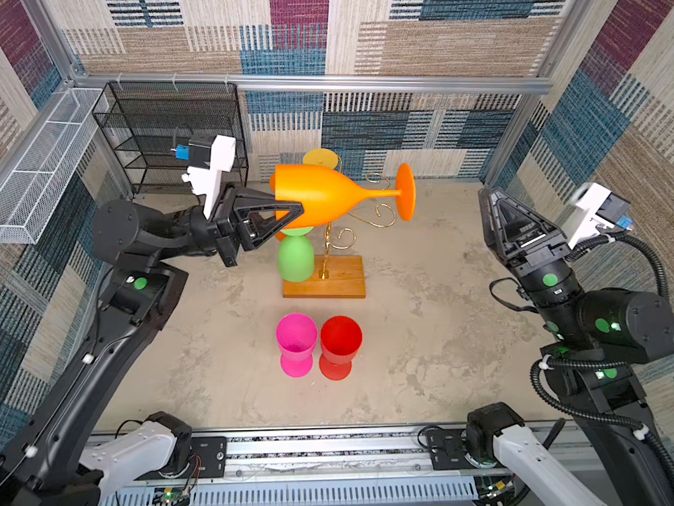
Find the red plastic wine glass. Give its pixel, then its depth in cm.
(341, 336), 78.0 cm
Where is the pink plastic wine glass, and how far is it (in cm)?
(296, 333), 81.6 cm
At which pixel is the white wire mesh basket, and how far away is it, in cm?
(19, 213), 71.3 cm
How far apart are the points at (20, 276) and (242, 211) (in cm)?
62.7
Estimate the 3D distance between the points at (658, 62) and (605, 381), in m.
0.61
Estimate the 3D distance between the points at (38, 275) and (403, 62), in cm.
100.4
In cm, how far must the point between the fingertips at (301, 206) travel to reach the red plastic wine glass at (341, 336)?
42.7
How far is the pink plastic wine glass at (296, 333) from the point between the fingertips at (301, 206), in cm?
45.1
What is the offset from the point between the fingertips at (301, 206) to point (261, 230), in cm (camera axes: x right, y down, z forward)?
-5.0, 2.9, 1.6
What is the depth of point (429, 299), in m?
0.97
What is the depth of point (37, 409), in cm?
82.3
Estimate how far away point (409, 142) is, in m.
1.17
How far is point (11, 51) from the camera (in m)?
0.76
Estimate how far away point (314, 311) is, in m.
0.96
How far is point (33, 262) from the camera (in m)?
0.81
